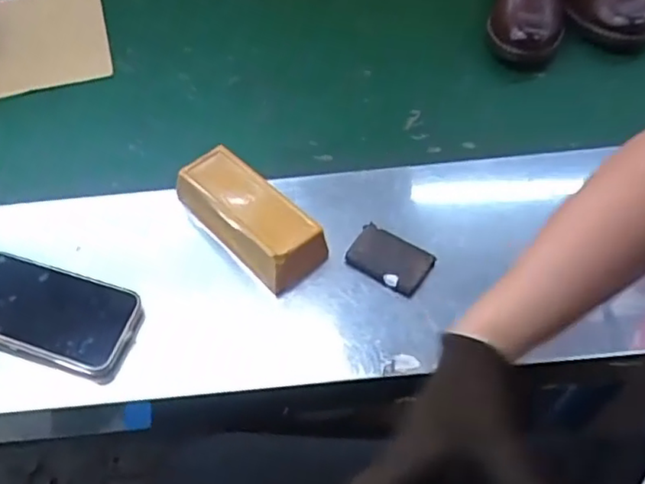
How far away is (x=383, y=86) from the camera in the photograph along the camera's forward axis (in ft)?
2.522

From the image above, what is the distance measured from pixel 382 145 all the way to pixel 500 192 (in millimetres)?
135

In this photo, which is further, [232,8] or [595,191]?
[232,8]

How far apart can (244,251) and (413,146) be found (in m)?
0.251

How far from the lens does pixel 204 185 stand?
57.1 cm

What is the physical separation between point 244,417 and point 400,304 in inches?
6.53

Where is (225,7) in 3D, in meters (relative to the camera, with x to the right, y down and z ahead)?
(-0.187, -0.457, 1.142)

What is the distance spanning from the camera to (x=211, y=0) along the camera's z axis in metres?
1.140

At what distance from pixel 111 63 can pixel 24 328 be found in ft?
1.404

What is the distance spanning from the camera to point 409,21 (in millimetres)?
1139

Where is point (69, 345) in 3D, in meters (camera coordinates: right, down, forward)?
(-0.220, 0.090, 0.514)

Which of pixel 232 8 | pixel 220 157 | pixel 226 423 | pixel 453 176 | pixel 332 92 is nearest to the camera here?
pixel 226 423

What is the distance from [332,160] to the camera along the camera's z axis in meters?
0.701

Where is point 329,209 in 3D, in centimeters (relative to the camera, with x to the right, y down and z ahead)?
(0.5, -3.3, 61.4)

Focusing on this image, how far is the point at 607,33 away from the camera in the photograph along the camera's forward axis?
2.675 feet

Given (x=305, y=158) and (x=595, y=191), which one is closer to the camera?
(x=595, y=191)

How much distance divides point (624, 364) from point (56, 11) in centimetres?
74.9

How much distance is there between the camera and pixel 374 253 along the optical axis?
1.880ft

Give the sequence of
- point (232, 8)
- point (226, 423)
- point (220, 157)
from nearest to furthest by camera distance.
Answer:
point (226, 423)
point (220, 157)
point (232, 8)

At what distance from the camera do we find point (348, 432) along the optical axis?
53.7cm

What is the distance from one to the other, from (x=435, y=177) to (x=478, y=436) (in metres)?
0.324

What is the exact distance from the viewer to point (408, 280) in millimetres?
566
